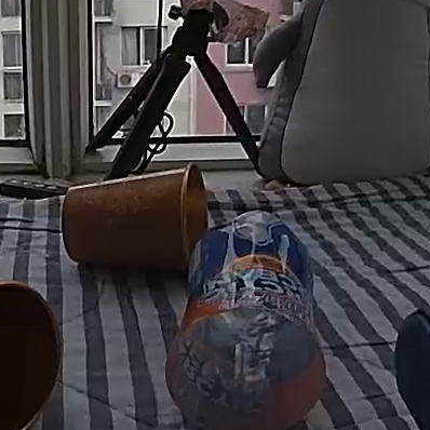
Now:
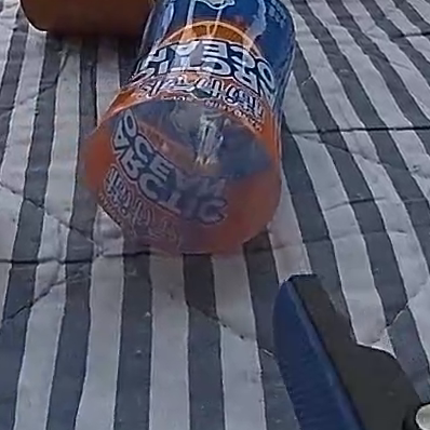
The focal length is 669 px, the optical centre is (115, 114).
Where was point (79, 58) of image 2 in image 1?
[114, 287]
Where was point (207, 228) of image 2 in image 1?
[256, 418]
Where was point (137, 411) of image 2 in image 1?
out of view
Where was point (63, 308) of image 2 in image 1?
out of view
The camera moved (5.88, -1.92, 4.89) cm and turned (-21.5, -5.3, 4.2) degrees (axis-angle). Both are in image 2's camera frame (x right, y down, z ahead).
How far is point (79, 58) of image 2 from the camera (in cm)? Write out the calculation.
Same point in image 1: (114, 287)
Lens distortion: small
Without the rotation = (114, 287) rotated by (21.5, 5.3, -4.2) degrees = (179, 29)
Shift in x = 179 − 79 = 100 px
Pixels from centre = 179 − 115 = 64 px
Depth = (focal length × move right − pixels from centre × move ahead) / shift = (669 × 5.88 − 64 × 4.89) / 100 = (3933.72 − 312.96) / 100 = 3620.76 / 100 = 36.2 cm
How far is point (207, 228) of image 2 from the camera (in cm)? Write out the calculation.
Same point in image 1: (256, 418)
Lens distortion: too large to triangulate
Estimated depth ≈ 21.9 cm
